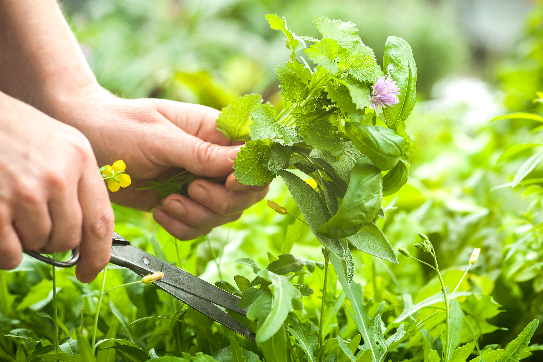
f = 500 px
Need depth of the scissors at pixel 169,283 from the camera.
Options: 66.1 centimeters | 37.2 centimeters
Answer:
37.2 centimeters
